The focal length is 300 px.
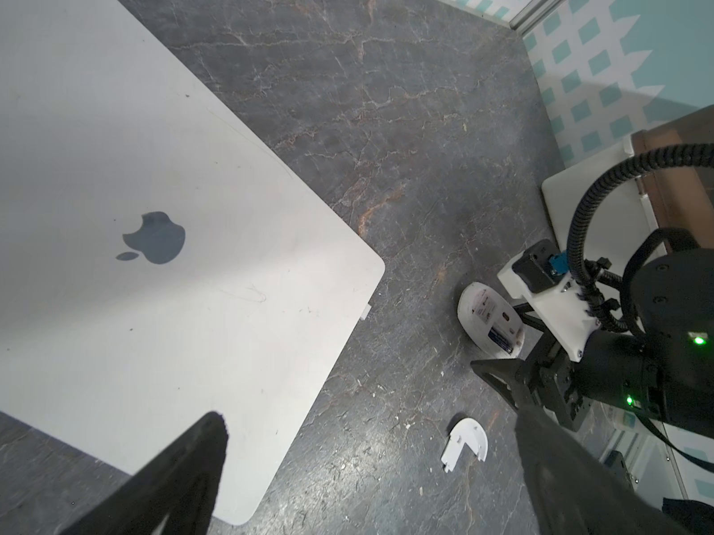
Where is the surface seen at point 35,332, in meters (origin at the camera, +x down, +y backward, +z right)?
(0.033, -0.174, -0.176)

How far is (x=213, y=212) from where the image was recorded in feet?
0.744

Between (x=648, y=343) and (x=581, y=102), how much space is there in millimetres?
574

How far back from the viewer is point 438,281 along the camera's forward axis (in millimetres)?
342

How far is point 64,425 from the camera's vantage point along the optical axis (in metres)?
0.174

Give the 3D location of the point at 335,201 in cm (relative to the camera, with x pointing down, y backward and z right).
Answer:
(-6.1, -29.3, -2.0)

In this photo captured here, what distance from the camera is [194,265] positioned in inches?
8.40

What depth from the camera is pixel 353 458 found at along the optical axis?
25.3cm

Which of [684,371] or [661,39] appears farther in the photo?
[661,39]

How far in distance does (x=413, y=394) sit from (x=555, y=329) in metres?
0.140

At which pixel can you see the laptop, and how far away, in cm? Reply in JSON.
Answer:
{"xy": [123, 185], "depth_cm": 20.3}

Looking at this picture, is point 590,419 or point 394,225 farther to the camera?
point 590,419

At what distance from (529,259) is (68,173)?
33.4 cm

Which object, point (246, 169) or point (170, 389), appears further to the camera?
point (246, 169)

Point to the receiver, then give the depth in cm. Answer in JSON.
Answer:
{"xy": [367, 311], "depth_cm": 28.5}

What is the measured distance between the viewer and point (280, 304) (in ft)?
0.778

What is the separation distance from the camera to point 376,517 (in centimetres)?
25.4

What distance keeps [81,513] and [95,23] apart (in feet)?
0.970

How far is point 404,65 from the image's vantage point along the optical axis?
385 mm

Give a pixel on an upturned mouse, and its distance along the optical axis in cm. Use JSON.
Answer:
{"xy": [488, 319], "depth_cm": 34.1}
